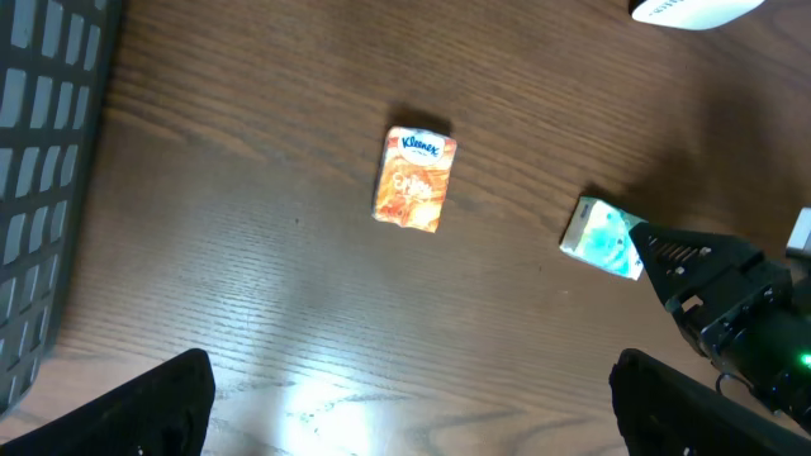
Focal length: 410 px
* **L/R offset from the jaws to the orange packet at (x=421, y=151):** 0.4 inches right
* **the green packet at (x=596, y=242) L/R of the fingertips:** right
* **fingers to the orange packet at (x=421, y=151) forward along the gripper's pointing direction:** 9.2 inches
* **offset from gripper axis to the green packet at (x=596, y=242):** 6.4 inches right, then 3.7 inches down
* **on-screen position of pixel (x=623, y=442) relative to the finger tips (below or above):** below
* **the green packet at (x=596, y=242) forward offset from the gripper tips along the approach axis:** 9.6 inches
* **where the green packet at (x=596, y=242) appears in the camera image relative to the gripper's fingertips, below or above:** above
